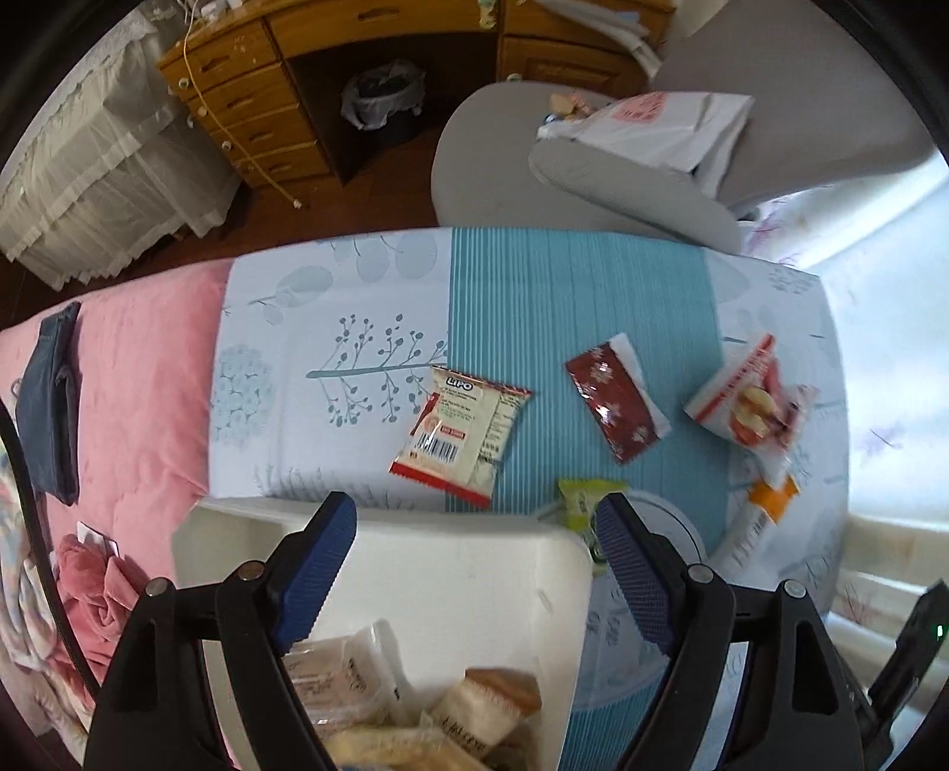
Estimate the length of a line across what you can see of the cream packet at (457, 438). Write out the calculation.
Real span ≈ 7.8 cm
Opposite edges: (438, 489), (480, 378)
Span in the image = sqrt((480 - 438)^2 + (489 - 378)^2) = 119 px
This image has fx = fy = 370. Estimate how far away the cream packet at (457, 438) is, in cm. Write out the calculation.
Depth = focal length * real span / span in the image = 370 * 7.8 / 119 = 24.3 cm
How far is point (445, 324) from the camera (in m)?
0.262
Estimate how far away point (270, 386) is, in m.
0.258
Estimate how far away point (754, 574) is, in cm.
23.4
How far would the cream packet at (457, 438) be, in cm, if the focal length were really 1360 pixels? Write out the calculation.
Depth = focal length * real span / span in the image = 1360 * 7.8 / 119 = 89.1 cm
